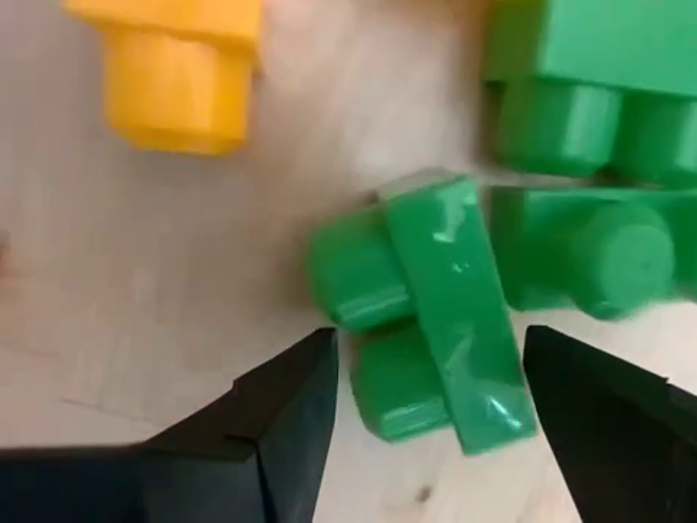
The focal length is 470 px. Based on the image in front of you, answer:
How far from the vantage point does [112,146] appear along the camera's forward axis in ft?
0.373

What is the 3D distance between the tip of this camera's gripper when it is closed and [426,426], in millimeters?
20

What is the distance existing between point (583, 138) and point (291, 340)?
0.292 ft

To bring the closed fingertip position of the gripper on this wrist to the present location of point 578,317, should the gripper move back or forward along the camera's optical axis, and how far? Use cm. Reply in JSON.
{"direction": "forward", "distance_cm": 3.5}

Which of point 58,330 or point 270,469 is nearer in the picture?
point 270,469

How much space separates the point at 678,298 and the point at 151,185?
134 mm

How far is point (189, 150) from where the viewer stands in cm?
9.9

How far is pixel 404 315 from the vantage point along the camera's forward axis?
0.107 meters

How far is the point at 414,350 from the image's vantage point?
0.110 meters

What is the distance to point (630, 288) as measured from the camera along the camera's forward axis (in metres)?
0.100

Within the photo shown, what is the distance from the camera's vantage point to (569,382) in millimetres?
80

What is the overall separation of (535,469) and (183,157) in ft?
0.470

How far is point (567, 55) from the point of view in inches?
3.85

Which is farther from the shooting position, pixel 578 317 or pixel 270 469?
pixel 578 317

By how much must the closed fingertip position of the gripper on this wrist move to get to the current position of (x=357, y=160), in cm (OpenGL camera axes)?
(-1.6, 4.5, -1.5)

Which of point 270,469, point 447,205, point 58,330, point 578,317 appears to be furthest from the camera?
point 578,317

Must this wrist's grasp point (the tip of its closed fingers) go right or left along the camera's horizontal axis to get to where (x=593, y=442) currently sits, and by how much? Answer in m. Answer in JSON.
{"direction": "right", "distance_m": 0.021}

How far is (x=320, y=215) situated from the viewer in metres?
0.124

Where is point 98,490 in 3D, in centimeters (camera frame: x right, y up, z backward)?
(-1.9, -1.7, -3.7)

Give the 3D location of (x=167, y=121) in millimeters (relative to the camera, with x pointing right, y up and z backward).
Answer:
(-34, 27, -92)

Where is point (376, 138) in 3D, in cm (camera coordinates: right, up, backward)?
(0.8, 3.2, -12.2)

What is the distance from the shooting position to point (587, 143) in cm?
10.4

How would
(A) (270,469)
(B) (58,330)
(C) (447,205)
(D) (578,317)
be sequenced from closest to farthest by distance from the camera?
(A) (270,469), (C) (447,205), (B) (58,330), (D) (578,317)

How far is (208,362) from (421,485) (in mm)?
77

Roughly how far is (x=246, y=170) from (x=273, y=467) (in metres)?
0.075

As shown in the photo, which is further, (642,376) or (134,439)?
(134,439)

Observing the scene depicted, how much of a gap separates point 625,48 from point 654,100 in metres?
0.016
